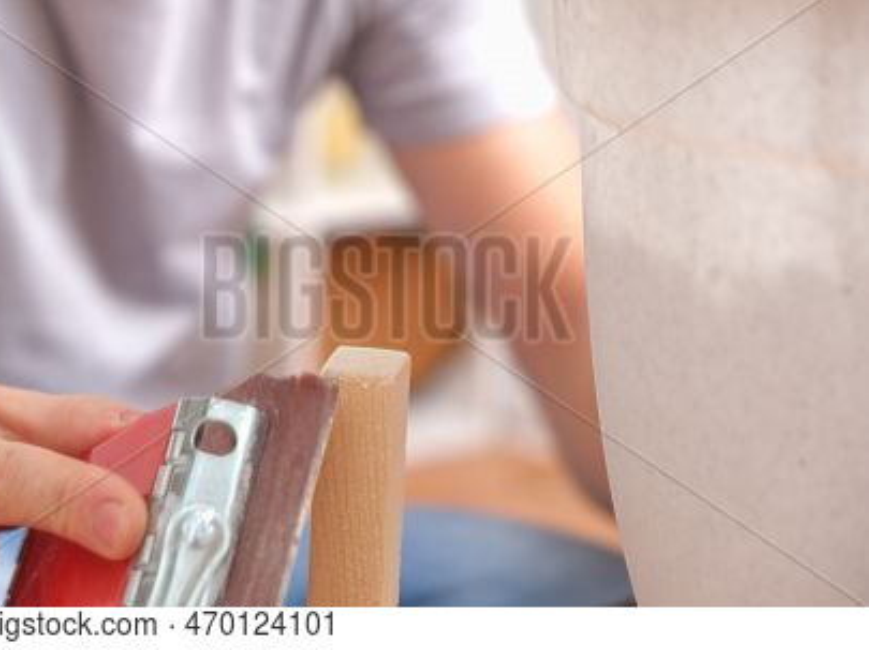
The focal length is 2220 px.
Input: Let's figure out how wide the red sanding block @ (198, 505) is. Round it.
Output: roughly 3 in
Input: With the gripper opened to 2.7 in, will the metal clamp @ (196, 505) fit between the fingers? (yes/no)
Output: yes
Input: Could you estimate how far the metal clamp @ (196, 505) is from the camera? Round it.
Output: 30 in from the camera.
